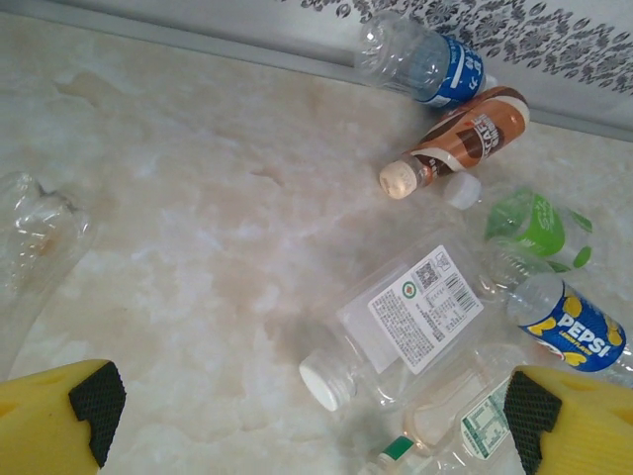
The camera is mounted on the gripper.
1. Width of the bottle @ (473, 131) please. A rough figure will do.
5 cm
